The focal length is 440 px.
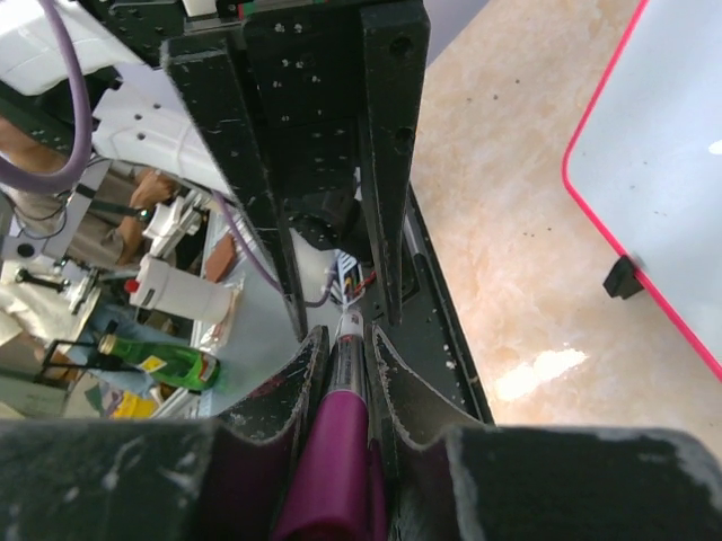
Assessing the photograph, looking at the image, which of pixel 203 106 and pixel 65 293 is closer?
pixel 203 106

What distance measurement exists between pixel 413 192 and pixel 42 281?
284.7 centimetres

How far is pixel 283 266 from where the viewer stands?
7.48 inches

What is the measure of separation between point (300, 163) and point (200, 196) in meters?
1.22

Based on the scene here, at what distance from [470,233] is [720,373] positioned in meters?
0.25

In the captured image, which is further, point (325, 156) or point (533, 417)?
point (533, 417)

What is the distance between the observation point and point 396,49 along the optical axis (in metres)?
0.14

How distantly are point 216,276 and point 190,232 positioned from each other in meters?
0.50

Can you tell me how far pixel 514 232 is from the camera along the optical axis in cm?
40.8

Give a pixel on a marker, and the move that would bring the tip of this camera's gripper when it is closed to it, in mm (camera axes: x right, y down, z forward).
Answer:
(340, 441), offset (0, 10, -70)

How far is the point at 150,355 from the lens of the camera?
0.71 metres

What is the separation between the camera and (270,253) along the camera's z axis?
18.6 centimetres

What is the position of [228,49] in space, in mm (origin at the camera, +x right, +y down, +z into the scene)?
(-41, -71, 137)

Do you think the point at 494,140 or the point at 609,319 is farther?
the point at 494,140

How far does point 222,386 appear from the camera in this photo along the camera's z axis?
0.76 metres

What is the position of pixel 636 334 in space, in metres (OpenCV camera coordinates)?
(0.186, 0.040, 0.295)

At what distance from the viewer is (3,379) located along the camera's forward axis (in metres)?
3.41

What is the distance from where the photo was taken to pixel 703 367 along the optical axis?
0.26m
